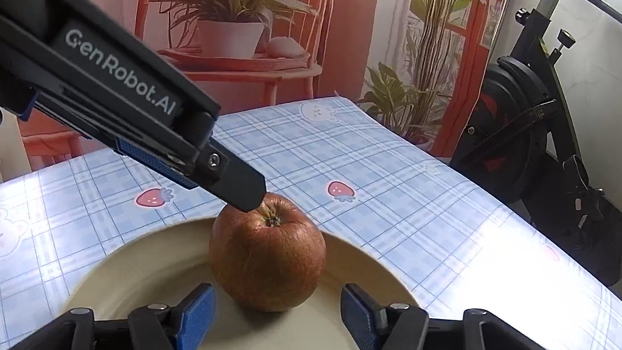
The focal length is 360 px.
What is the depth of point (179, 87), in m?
0.103
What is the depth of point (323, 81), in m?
0.817
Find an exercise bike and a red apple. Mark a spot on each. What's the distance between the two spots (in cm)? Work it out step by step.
Exercise bike: at (500, 152), depth ≈ 94.9 cm
Red apple: at (266, 253), depth ≈ 16.2 cm
Gap in the image plane ≈ 75.1 cm
Depth gap = 94.9 - 16.2 = 78.7 cm
Straight-line distance = √(gap in the image plane² + depth gap²) = √(75.1² + 78.7²) = 108.8 cm
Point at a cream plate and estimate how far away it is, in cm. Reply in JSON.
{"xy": [306, 345], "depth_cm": 17.7}
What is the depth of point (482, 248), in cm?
25.9
